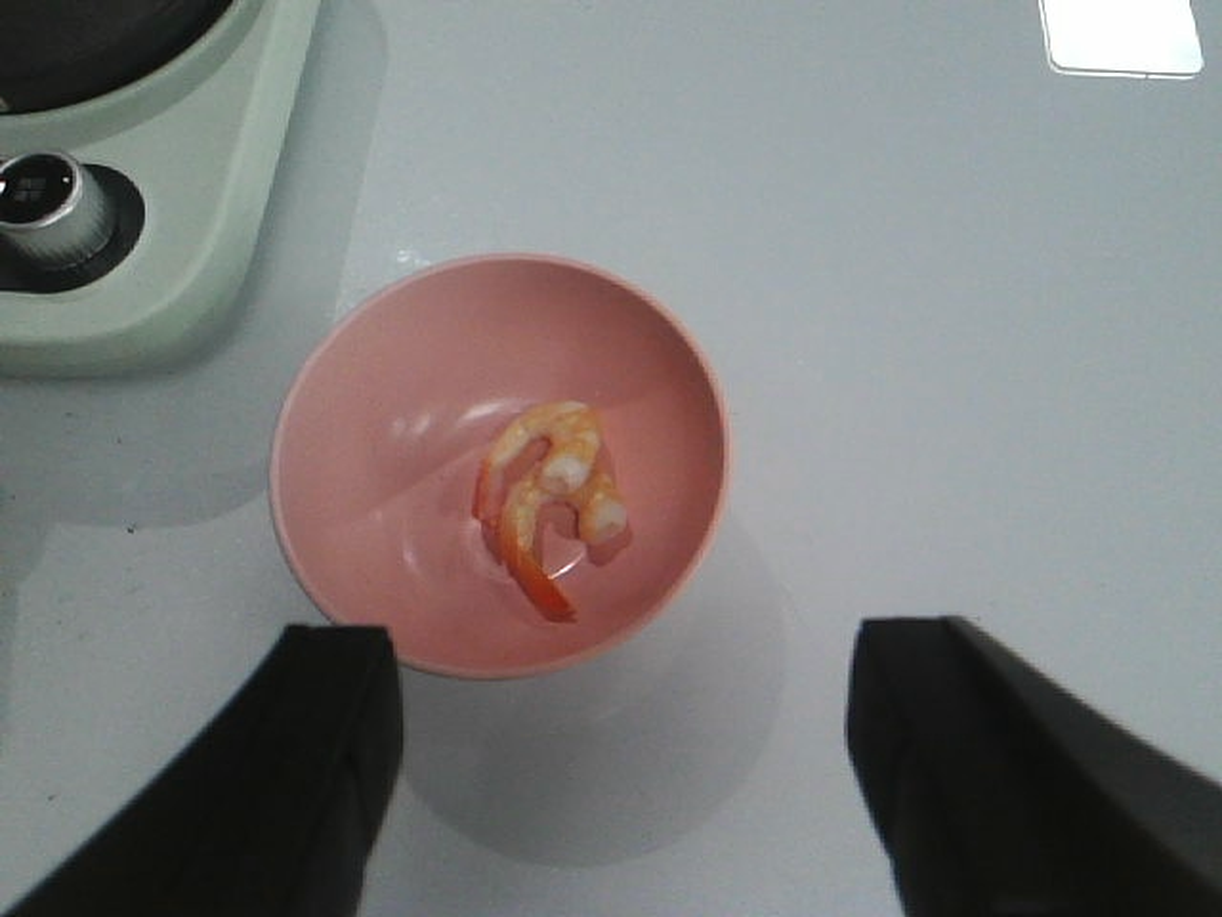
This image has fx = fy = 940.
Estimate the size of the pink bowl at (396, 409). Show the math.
Actual span: about 13.3 cm
Edge pixels: (272, 466), (726, 466)
Apparent span = 726 - 272 = 454 px
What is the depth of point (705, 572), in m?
0.324
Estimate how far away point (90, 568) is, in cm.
32.6
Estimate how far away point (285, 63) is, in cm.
35.5
